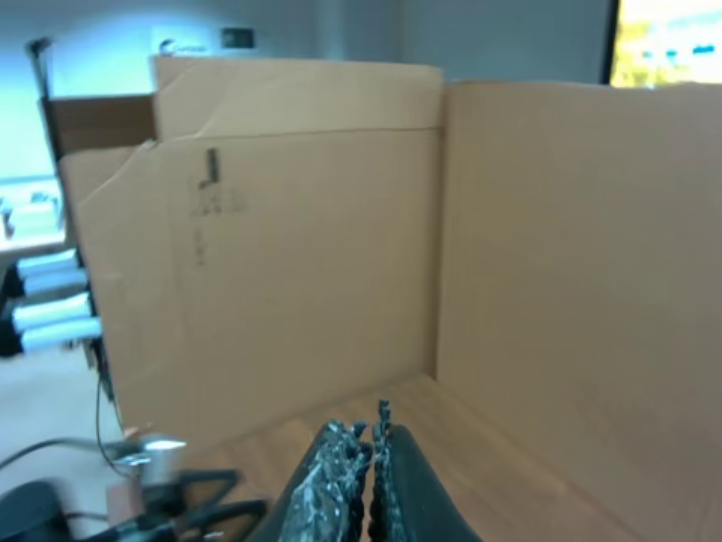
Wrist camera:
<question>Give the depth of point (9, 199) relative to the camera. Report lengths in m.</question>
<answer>4.00m.</answer>
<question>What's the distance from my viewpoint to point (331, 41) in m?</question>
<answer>4.43m.</answer>
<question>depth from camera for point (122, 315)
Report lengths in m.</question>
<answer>0.98m.</answer>
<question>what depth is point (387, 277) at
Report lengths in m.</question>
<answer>1.25m.</answer>
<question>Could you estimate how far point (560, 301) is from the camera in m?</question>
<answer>0.90m.</answer>
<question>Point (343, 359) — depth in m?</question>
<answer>1.25m.</answer>
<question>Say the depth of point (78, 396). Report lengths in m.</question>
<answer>3.24m.</answer>
